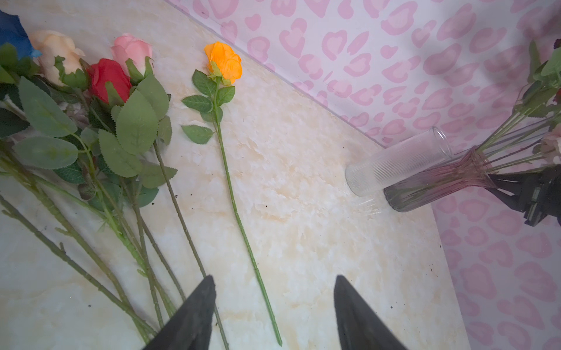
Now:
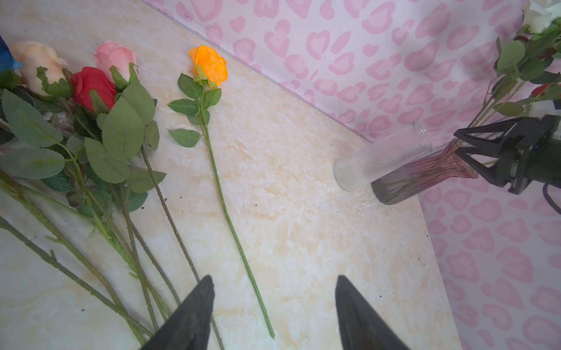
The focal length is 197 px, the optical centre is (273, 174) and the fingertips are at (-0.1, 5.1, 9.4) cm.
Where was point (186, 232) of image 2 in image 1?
[195, 230]
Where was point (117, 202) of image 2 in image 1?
[128, 197]
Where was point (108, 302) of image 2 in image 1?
[115, 298]
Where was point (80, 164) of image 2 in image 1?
[93, 156]
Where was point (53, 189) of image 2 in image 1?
[66, 180]
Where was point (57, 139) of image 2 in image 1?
[72, 130]
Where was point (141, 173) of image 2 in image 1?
[153, 168]
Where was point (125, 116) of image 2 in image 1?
[139, 110]
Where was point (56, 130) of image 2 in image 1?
[71, 121]
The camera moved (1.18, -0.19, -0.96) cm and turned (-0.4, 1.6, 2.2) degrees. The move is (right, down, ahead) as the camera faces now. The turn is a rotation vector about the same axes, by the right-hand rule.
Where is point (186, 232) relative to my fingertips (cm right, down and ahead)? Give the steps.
Match in image 1: (195, 230)
Lens distortion: small
With the camera's turn undone = (195, 230) rotated by (0.4, -1.6, -2.2) degrees = (191, 232)
Shift in x = 191 - 186 = 5 px, too small to triangulate
Estimated depth ≈ 28.6 cm
Right of the camera ≈ -12.6 cm
Down from the camera ≈ 7.9 cm
Offset = (right, down, depth) - fingertips = (-12.6, 7.9, 28.6) - (-0.1, 5.1, 9.4) = (-12.5, 2.8, 19.2) cm
Between the fingers? no
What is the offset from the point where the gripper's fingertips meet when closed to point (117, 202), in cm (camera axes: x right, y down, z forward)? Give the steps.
Match in image 1: (128, 197)
Lens distortion: small
With the camera's turn undone = (128, 197) rotated by (0.4, -1.6, -2.2) degrees = (120, 202)
Shift in x = 120 - 117 = 3 px, too small to triangulate
Estimated depth ≈ 24.4 cm
Right of the camera ≈ -19.3 cm
Down from the camera ≈ 3.2 cm
Offset = (right, down, depth) - fingertips = (-19.3, 3.2, 24.4) - (-0.1, 5.1, 9.4) = (-19.2, -1.9, 15.0) cm
Between the fingers? no
